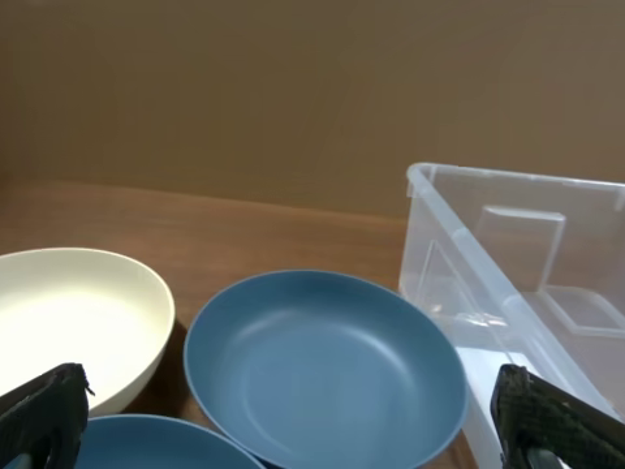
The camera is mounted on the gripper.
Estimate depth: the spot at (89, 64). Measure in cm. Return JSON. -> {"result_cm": 54.0}
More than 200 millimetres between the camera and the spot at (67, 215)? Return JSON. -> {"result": true}
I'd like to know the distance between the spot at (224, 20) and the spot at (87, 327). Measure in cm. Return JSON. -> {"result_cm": 38.9}
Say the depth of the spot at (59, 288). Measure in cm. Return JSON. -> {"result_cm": 37.2}
